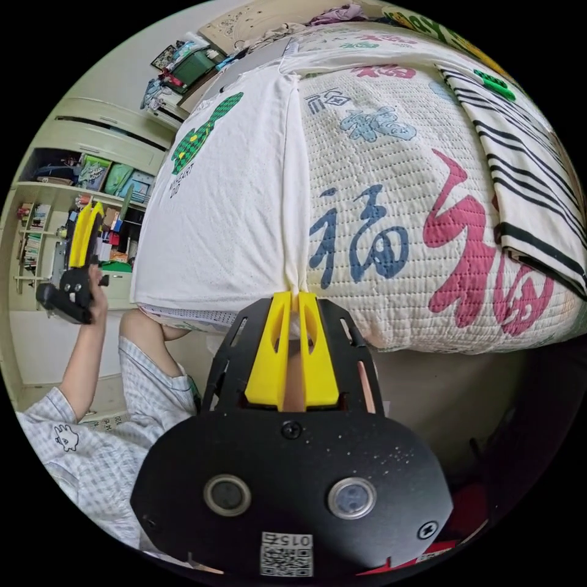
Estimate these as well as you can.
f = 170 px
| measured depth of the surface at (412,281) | 0.131 meters |
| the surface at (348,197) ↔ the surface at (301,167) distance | 0.077 meters |
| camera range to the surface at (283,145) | 0.180 meters |
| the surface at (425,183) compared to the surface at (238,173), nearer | the surface at (425,183) |
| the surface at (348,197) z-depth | 0.157 meters |
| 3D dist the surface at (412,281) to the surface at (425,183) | 0.096 meters |
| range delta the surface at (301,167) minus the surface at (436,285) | 0.057 meters |
